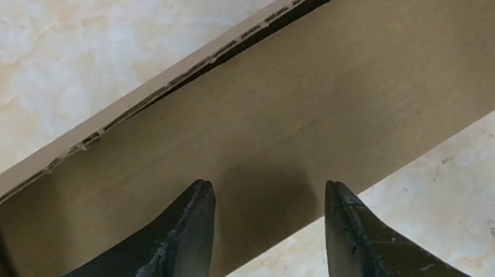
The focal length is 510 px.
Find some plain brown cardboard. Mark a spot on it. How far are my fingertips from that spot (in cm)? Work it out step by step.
Where the fingertips would meet: at (268, 195), depth: about 14.9 cm
Plain brown cardboard: at (375, 76), depth: about 16.8 cm
Forward = object depth - fingertip depth = 16.8 - 14.9 = 1.9 cm
Right of the fingertips: about 3.6 cm
Down from the fingertips: about -3.7 cm
Straight-line distance = sqrt(forward^2 + right^2 + down^2) = sqrt(1.9^2 + 3.6^2 + (-3.7)^2) = 5.5 cm
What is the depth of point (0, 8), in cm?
37.1
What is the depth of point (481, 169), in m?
0.345
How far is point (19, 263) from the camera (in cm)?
16.6
